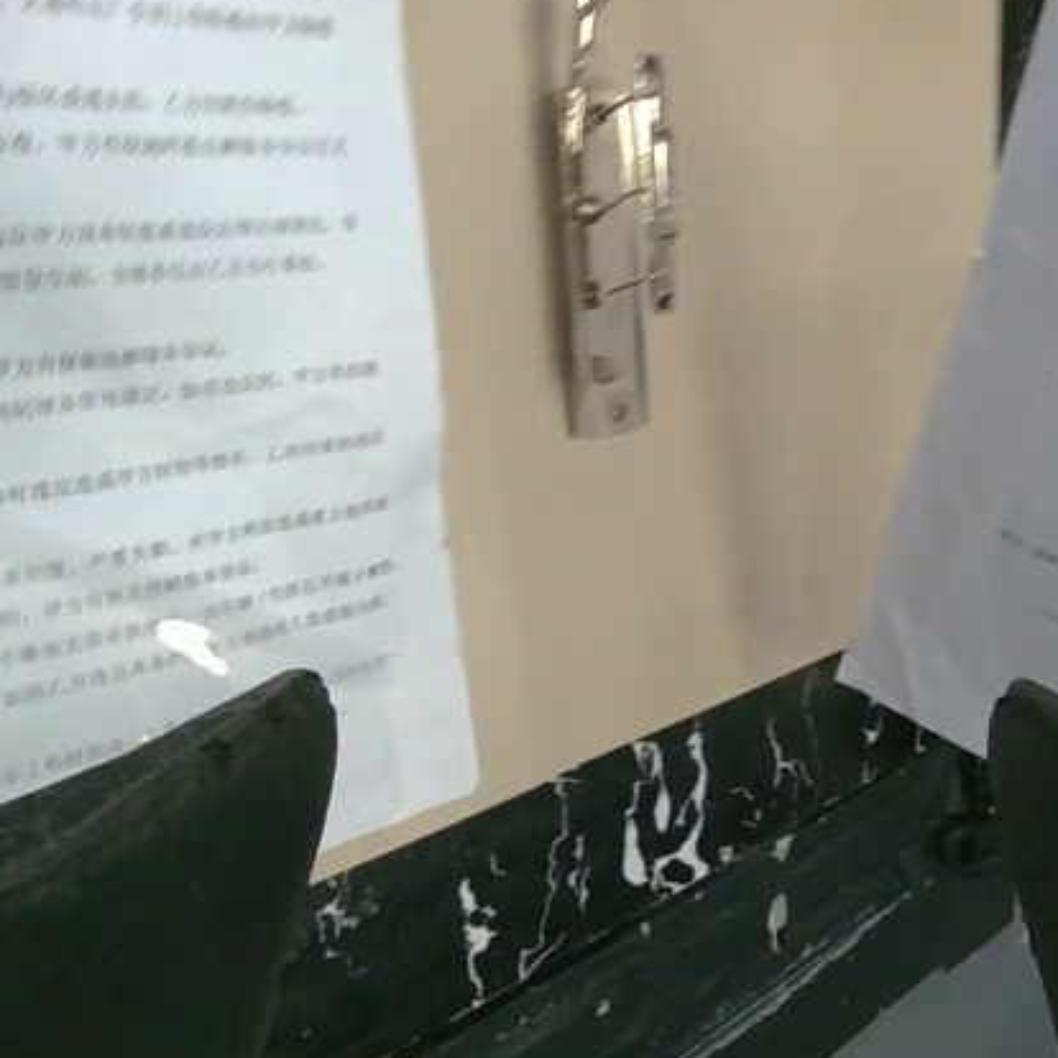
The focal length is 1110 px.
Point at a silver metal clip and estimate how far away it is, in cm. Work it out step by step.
Pixel: (617, 177)
Opposite edges: (561, 193), (676, 188)
Size in the image = √((676 - 561)² + (193 - 188)²) = 115 px
Real size ≈ 3.3 cm
Distance = focal length · real size / size in the image = 1110 · 3.3 / 115 = 31.9 cm
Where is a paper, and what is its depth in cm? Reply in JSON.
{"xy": [29, 369], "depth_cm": 22.9}
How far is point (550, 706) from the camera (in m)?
0.342
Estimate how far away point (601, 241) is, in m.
0.321
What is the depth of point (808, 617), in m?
0.423
